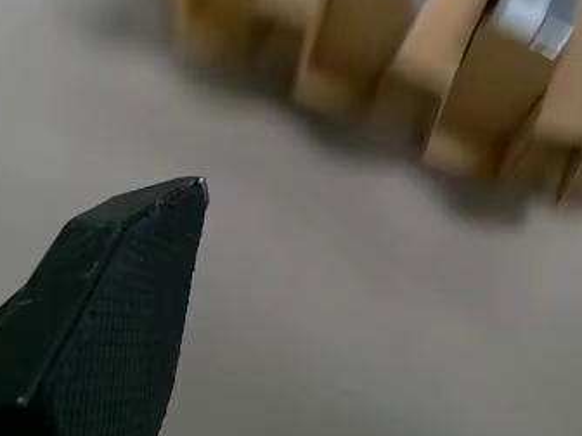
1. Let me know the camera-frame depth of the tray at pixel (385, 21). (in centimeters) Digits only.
19.6
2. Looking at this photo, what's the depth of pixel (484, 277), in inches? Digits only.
7.0
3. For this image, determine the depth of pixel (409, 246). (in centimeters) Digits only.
18.0
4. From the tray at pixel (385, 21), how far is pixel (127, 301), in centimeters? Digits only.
14.5
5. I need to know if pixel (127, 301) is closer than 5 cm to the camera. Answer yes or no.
No.
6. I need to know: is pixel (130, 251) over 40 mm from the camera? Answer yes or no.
Yes.
